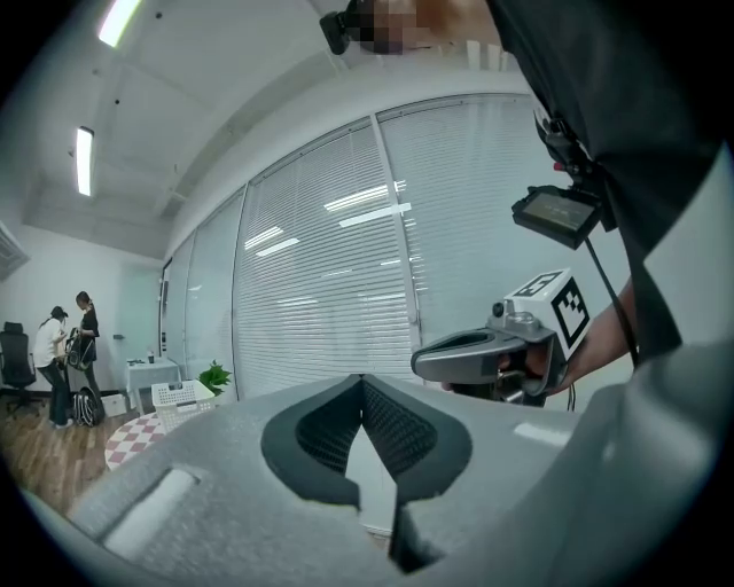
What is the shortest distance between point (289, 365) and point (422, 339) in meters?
0.64

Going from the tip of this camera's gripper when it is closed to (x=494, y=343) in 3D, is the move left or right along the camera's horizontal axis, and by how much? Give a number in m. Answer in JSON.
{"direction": "right", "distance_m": 0.111}

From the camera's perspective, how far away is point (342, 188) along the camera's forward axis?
0.81m

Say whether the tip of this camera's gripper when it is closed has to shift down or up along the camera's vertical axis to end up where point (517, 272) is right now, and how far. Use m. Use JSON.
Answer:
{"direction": "up", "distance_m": 0.122}

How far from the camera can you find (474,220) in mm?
569

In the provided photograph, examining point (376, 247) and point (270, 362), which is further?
point (270, 362)

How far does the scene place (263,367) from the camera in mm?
845

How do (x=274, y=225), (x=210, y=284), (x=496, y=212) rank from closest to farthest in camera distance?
(x=496, y=212)
(x=274, y=225)
(x=210, y=284)

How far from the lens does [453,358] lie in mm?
135

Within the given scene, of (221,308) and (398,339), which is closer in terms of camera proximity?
(398,339)

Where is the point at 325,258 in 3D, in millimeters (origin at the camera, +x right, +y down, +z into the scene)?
(-180, -153, 782)

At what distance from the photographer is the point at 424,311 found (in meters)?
0.59

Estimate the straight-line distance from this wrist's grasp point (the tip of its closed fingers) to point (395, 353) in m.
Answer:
0.54

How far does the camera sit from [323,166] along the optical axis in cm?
89.1

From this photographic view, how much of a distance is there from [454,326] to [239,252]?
4.449 feet

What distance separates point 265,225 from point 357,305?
2.755ft

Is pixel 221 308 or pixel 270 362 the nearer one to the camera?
pixel 270 362

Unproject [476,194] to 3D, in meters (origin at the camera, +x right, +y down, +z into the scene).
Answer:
(0.452, -0.393, 0.573)

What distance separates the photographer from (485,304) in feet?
1.72

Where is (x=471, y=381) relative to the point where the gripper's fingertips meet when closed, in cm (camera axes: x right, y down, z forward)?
(8.5, 2.4, 1.7)

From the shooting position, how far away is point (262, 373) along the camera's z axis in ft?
2.77

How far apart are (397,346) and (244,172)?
1927 millimetres

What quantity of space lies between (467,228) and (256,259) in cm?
113.7

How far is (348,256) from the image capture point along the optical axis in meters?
0.74

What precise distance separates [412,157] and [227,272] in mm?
1382

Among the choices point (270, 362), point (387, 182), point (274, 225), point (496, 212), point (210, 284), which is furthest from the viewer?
point (210, 284)

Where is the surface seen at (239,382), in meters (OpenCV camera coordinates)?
(-0.808, 0.589, 0.905)
